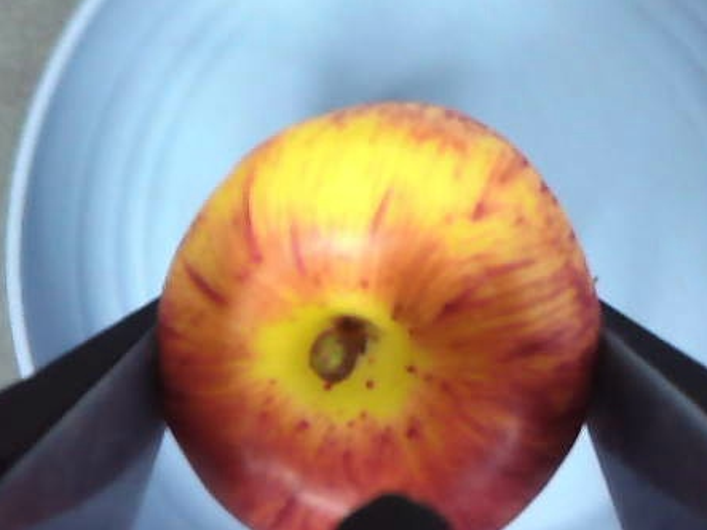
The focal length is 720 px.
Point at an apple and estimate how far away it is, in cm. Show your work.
Location: (377, 329)
Endpoints: (159, 337), (599, 317)
Size in pixels = √((599 − 159)² + (337 − 317)²) = 440 px
True size ≈ 6.6 cm
Distance = focal length × true size / size in pixels = 720 × 6.6 / 440 = 10.8 cm
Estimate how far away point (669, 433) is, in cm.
9.6
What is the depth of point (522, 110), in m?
0.182
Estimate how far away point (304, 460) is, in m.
0.099
